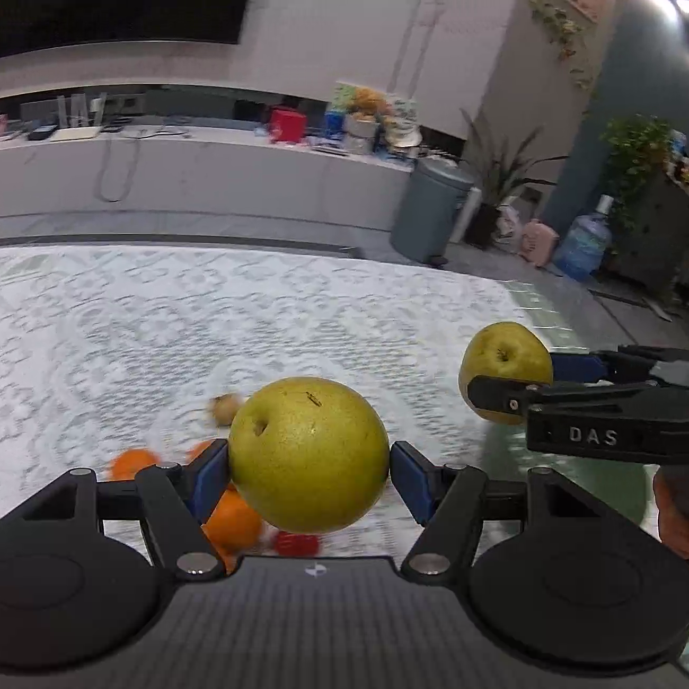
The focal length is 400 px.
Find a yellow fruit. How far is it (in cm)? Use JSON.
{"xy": [308, 443], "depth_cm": 12.2}
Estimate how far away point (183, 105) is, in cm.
137.3
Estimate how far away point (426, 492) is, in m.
0.103
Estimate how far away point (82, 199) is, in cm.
126.0
